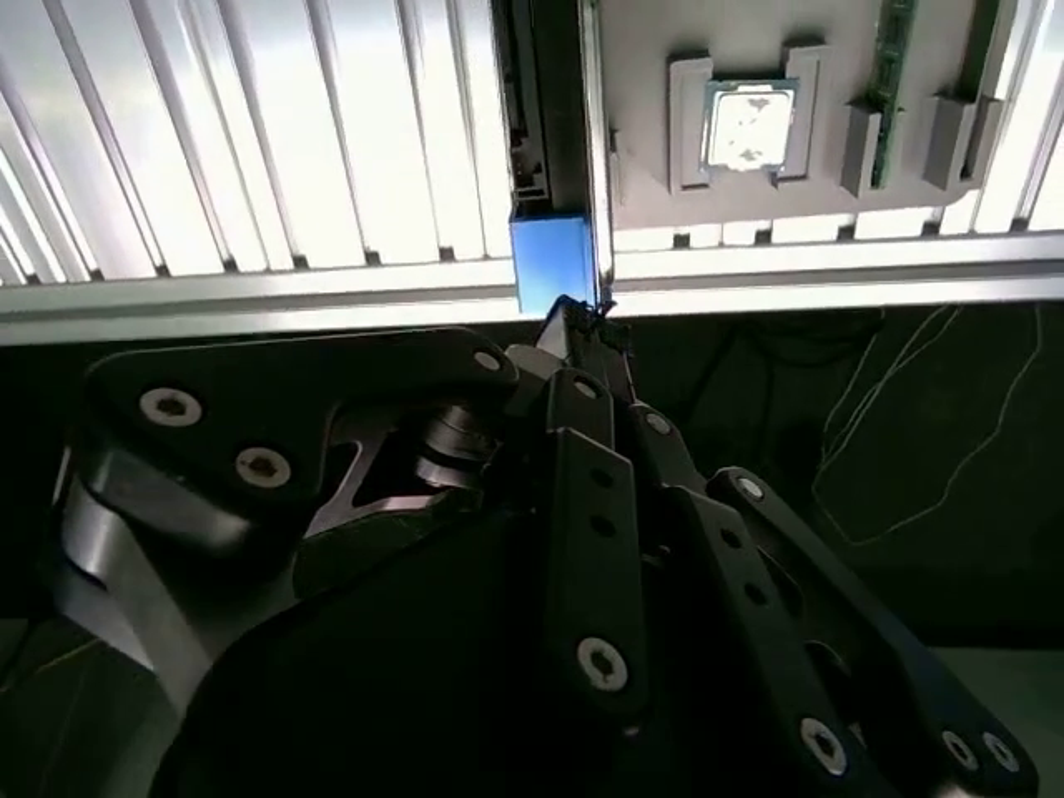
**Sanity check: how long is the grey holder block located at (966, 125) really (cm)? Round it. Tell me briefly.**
The estimated length of the grey holder block located at (966, 125) is 3 centimetres.

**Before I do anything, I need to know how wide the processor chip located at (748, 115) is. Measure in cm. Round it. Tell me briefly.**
The processor chip located at (748, 115) is roughly 4 centimetres across.

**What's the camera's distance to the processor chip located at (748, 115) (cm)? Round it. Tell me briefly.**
The z-distance from the camera to the processor chip located at (748, 115) is 27 centimetres.

